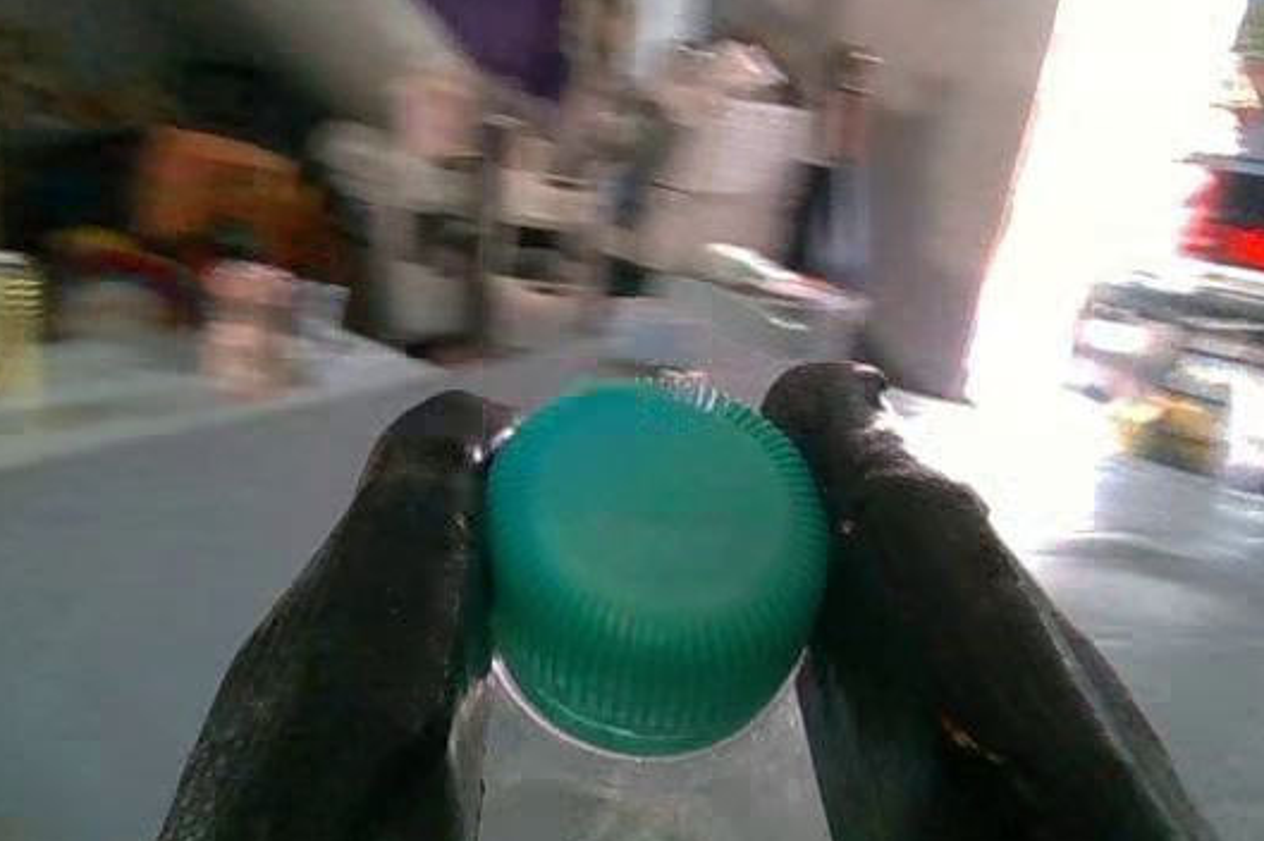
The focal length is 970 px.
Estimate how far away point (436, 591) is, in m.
0.067
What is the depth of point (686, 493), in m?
0.081
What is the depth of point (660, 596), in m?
0.075
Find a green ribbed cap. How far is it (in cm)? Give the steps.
Pixel: (658, 517)
Endpoints: (657, 388), (657, 753)
Apparent size = 753 - 388 = 365 px
Real size ≈ 3.2 cm
Depth = focal length * real size / apparent size = 970 * 3.2 / 365 = 8.5 cm
